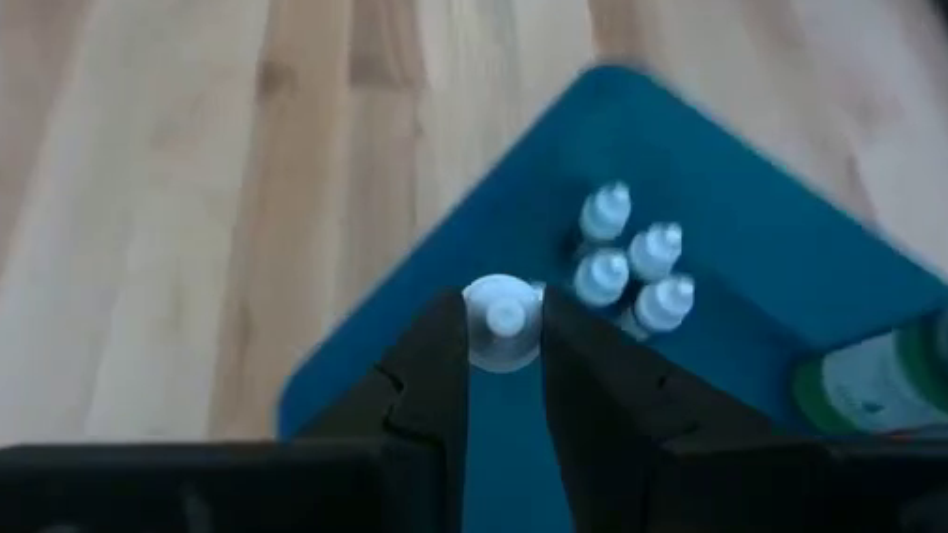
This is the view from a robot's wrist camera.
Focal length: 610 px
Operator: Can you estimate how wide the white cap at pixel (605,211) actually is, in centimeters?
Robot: I'd estimate 1.9 centimeters.
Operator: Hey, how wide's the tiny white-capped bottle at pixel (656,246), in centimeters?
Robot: About 1.9 centimeters.
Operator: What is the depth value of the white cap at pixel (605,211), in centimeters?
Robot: About 23.6 centimeters from the camera.
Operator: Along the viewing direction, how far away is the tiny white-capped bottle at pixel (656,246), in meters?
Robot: It's about 0.229 meters away.
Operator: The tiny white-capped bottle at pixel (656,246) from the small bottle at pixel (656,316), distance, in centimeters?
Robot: Just about 2.6 centimeters.
